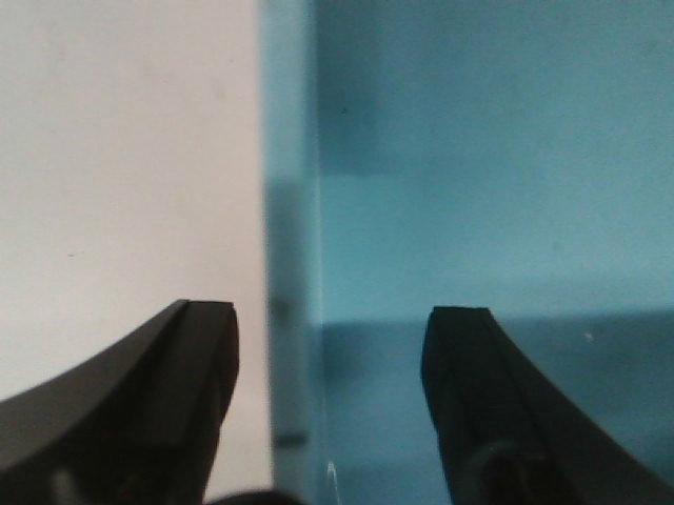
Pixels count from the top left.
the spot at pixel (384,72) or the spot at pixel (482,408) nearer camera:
the spot at pixel (482,408)
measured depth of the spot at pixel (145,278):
20.0 centimetres
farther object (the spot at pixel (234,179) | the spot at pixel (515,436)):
the spot at pixel (234,179)
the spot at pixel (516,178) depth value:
18.6 centimetres
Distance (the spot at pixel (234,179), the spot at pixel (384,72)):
6.7 centimetres
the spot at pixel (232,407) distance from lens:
21.1 centimetres
